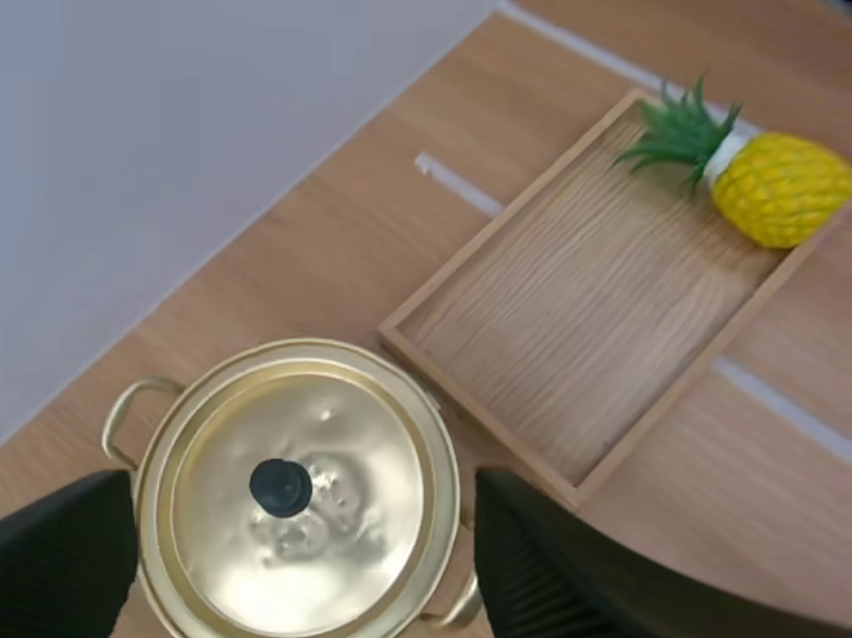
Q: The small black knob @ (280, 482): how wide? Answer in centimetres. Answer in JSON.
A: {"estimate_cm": 3.1}
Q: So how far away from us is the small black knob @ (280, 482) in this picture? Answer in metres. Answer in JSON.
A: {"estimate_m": 0.279}
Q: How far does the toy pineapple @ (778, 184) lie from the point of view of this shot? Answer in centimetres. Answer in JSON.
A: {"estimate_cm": 33.9}
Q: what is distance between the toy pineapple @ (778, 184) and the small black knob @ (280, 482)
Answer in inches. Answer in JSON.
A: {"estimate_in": 12.6}
